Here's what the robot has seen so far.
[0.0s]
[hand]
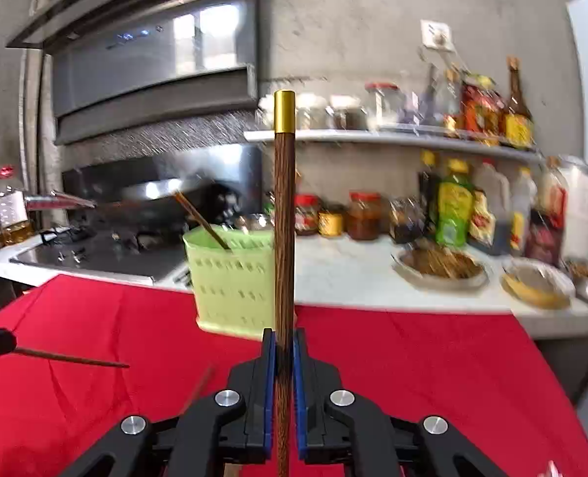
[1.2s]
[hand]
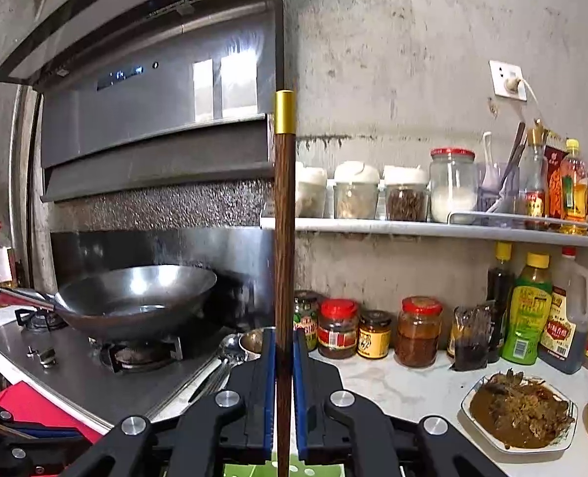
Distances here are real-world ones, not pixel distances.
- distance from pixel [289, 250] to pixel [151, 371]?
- approx 0.533 meters
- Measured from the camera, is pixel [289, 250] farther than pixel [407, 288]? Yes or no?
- no
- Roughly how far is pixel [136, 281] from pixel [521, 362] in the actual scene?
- roughly 0.922 meters
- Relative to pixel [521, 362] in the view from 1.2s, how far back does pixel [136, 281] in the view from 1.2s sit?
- Depth difference is 0.202 meters.
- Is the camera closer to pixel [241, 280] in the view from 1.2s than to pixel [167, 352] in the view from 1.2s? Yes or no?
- no
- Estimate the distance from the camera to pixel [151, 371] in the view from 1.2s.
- 0.491 meters from the camera.
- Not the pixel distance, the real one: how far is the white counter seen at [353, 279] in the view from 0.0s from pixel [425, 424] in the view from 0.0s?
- I get 0.534 meters.
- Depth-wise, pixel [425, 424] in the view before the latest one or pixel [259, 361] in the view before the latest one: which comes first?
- pixel [425, 424] in the view before the latest one
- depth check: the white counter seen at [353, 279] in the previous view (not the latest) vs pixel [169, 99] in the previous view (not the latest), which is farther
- My answer is pixel [169, 99] in the previous view (not the latest).
